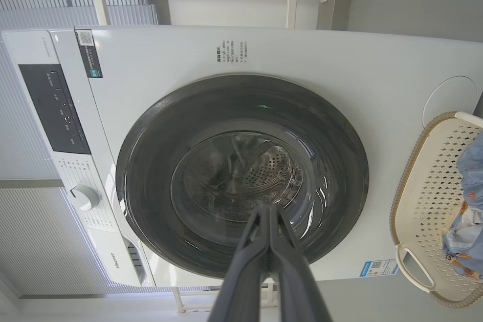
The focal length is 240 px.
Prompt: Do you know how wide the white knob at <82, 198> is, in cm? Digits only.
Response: 4.9

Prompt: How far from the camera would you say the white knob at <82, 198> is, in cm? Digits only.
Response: 44.0

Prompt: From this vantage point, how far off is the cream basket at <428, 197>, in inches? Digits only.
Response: 18.7

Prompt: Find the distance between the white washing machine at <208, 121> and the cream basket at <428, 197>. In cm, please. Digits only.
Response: 44.8

